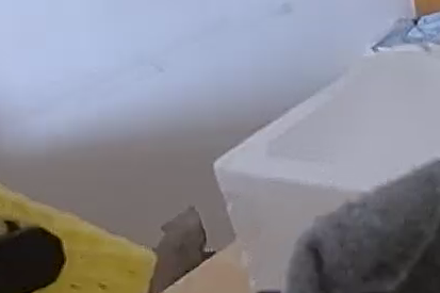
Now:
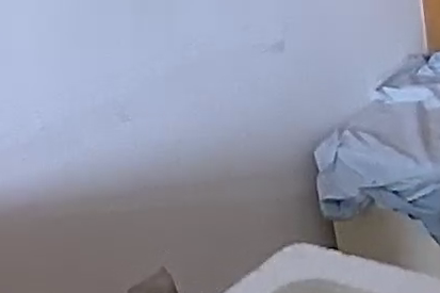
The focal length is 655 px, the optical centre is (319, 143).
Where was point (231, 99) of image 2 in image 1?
[247, 55]
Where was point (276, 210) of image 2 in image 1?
hidden
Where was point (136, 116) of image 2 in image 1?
[167, 68]
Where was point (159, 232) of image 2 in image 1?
[187, 174]
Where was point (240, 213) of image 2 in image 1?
hidden
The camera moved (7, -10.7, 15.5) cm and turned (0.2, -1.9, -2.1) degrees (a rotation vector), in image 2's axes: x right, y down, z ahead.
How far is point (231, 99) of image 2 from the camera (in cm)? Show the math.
Same point in image 1: (247, 55)
Lens distortion: small
Corrected for the turn = (247, 55) rotated by (-0.2, 1.9, 2.1) degrees = (272, 55)
Shift in y = 55 − 99 = -44 px
Pixels from centre = 55 − 143 = -88 px
Depth = (focal length × move down − pixels from centre × move ahead) / shift = (655 × (-10.7) − (-88) × 15.5) / (-44) = (-7008.5 − (-1364)) / (-44) = -5644.5 / (-44) = 128.3 cm
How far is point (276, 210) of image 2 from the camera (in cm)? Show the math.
Same point in image 1: hidden, so can't triangulate
Depth by eye ≈ 141.7 cm
